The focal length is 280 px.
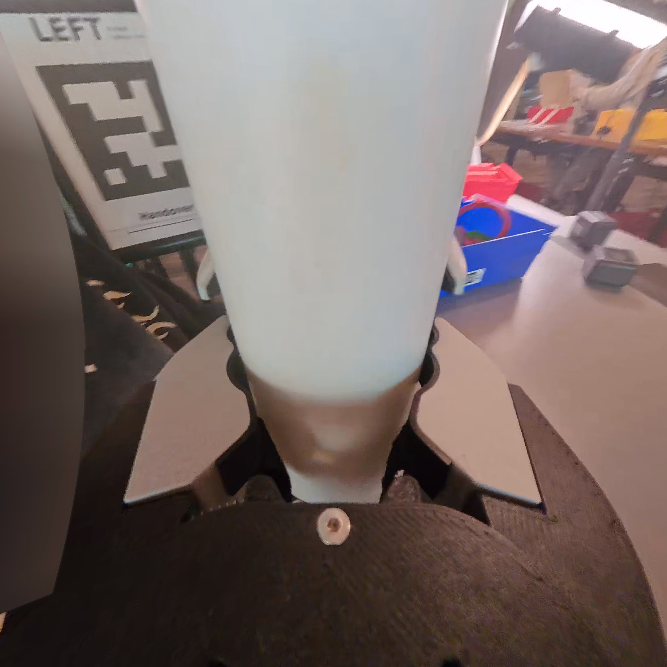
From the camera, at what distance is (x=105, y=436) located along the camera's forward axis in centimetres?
6.9

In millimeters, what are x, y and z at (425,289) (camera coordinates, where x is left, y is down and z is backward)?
(-26, -12, -79)

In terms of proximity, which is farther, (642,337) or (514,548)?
(642,337)

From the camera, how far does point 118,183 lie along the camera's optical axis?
41.9 centimetres

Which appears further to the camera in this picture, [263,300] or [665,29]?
[665,29]

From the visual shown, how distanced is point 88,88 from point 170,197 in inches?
5.66

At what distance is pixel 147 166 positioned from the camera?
0.425 meters

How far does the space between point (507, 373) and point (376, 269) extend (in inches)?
15.39

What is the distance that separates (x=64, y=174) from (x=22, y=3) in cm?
17.0

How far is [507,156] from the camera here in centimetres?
284.6

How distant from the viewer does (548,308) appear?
0.479 metres

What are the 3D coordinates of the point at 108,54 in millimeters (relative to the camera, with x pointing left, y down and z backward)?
(289, -360, -361)

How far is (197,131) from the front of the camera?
5.6 centimetres

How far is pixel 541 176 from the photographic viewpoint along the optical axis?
8.646ft

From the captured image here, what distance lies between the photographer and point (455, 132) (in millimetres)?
59

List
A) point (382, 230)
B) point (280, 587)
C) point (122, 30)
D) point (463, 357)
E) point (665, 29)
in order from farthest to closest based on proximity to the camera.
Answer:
point (665, 29), point (122, 30), point (463, 357), point (382, 230), point (280, 587)

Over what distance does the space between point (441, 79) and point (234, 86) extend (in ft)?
0.122

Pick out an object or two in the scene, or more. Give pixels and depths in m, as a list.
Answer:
- blue bin (505,252): 0.482 m
- black-and-white marker board (108,137): 0.393 m
- table (559,361): 0.391 m
